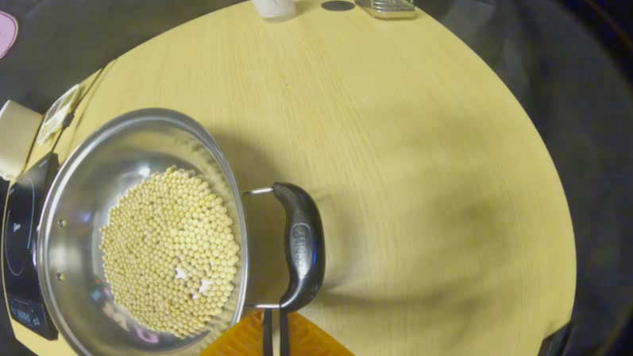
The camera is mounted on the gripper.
the yellow table near (400, 155) camera range ... 220 mm
depth reading for the spot at (100, 223) ... 224 mm
the pot near (138, 234) range from camera ... 221 mm
the spot at (364, 131) depth beyond the spot at (399, 339) ... 76 mm
the pot near (138, 234) ↔ the spot at (399, 339) distance ... 283 mm
range to the spot at (459, 350) ... 145 mm
3D distance between the yellow table near (400, 155) and the spot at (364, 131) ... 42 mm
the spot at (349, 85) ↔ the spot at (459, 350) distance ... 308 mm
